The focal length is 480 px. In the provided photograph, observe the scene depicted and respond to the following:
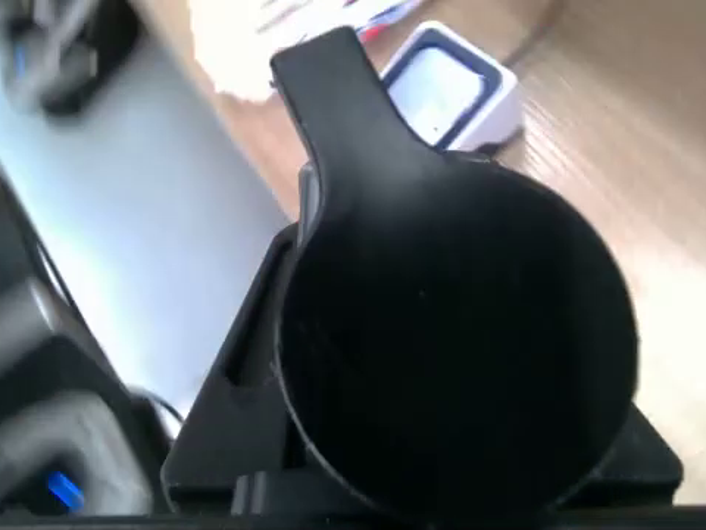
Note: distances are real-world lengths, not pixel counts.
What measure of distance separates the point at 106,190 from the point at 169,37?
49.22 inches

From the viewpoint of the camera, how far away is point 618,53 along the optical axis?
15.43 inches

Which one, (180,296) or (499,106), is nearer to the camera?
(499,106)

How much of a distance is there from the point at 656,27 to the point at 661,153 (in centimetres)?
11.2

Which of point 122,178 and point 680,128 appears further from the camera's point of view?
point 122,178

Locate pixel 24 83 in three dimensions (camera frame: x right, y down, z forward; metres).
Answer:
(-1.151, -0.637, 1.640)

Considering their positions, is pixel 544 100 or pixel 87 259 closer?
pixel 544 100

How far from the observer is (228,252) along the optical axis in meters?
1.443

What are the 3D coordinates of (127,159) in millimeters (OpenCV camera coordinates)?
(-810, -377, 1698)

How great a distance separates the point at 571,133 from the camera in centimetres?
38.8

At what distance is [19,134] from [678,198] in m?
2.349

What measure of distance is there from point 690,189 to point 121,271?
156.6 centimetres

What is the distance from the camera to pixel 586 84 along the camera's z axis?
15.53 inches

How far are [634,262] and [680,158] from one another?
0.280 ft

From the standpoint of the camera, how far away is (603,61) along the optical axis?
1.294 feet

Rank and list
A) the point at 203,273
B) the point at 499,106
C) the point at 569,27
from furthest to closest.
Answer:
the point at 203,273
the point at 569,27
the point at 499,106

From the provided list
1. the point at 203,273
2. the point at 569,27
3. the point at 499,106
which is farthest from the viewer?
the point at 203,273

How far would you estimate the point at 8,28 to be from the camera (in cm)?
154.0

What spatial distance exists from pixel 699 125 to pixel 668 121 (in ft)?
0.065

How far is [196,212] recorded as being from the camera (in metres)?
1.525

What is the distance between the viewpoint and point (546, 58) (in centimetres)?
41.3

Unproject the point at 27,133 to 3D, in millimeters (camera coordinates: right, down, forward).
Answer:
(-1356, -548, 1951)

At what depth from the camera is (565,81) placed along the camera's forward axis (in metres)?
0.401
